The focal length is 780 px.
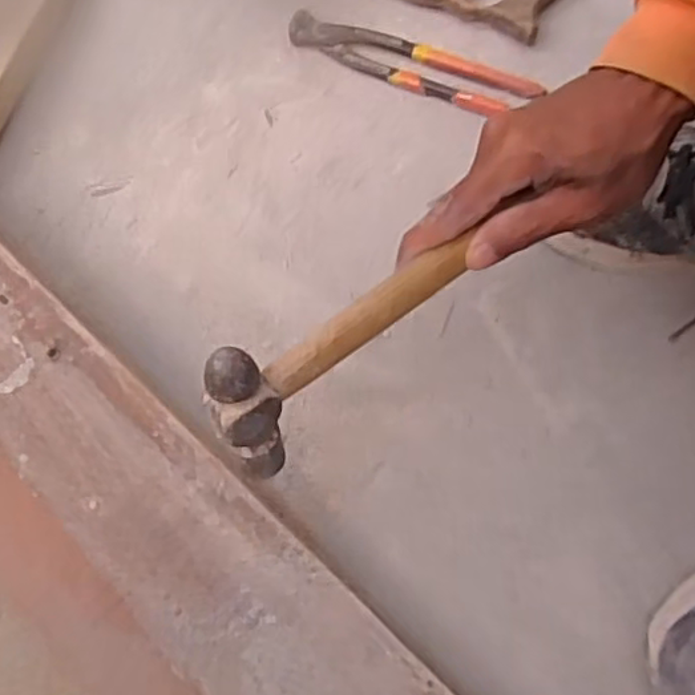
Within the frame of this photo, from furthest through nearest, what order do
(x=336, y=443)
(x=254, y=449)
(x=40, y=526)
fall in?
(x=336, y=443), (x=40, y=526), (x=254, y=449)

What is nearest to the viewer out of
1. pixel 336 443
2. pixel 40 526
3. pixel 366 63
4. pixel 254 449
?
pixel 254 449

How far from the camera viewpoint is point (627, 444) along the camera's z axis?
56.5cm

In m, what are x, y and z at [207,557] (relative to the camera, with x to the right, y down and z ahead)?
(-0.083, 0.121, 0.471)

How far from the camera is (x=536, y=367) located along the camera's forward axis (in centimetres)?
57.9

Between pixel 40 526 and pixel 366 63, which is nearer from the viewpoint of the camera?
pixel 40 526

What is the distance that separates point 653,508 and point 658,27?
0.325m

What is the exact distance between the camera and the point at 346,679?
1.508ft

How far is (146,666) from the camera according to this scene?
46.0 centimetres

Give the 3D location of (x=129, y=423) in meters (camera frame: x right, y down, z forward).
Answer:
(-0.137, 0.045, 0.490)

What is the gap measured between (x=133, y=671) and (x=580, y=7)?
618mm

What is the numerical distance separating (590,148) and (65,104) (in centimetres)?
44.9

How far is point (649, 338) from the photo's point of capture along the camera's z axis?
58.9cm

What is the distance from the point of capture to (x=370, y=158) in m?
0.623

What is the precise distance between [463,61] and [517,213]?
280 mm

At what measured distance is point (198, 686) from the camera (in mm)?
456

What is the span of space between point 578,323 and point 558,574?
0.178m

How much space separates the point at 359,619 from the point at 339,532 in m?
0.079

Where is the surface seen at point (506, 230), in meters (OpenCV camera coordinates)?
(0.080, -0.061, 0.391)

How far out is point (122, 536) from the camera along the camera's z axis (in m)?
0.473

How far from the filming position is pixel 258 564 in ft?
1.545

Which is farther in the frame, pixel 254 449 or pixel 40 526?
pixel 40 526
